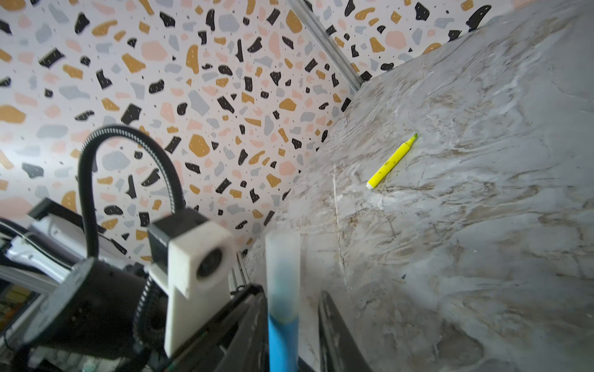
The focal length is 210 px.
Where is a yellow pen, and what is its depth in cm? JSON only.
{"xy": [405, 146], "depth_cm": 37.4}
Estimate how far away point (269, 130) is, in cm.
71.8
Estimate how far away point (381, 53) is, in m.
0.66
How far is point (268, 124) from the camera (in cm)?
71.5
